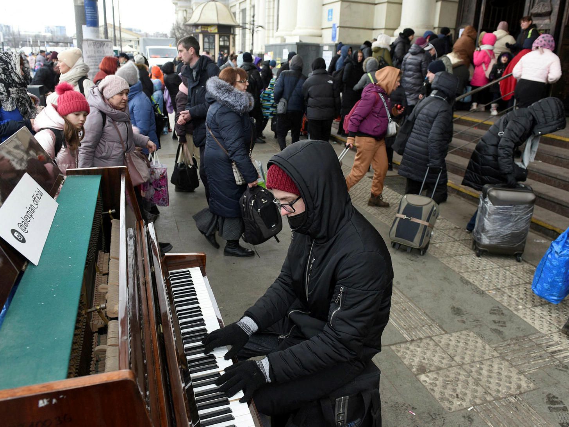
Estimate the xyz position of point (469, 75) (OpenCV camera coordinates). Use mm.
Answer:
(3855, -2881, 9443)

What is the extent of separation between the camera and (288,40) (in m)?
14.8

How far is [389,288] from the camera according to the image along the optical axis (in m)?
2.05

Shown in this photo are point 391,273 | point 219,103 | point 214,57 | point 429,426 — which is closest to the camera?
point 391,273

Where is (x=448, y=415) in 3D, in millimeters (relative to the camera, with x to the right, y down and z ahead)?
(1037, 1281, 2866)

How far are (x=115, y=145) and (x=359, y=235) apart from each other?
3.07m

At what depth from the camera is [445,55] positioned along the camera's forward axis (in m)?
8.75

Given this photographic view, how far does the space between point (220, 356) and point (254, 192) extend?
2530 mm

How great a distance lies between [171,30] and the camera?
73.4 meters

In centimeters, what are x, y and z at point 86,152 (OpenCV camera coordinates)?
(-180, -56, 408)

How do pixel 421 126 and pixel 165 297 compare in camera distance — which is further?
pixel 421 126

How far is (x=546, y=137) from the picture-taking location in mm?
7497

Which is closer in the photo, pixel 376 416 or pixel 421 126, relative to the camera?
pixel 376 416

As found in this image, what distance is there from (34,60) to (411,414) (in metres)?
23.1

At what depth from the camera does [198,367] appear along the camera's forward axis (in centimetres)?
204

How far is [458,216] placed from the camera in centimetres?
641

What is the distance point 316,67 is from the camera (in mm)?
8105

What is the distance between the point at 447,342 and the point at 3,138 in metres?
4.59

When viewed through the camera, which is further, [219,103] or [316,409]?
[219,103]

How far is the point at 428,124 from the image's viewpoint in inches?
212

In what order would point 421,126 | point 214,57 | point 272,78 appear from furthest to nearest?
point 214,57, point 272,78, point 421,126

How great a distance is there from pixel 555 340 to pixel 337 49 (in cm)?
1088

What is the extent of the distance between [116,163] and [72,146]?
70 centimetres
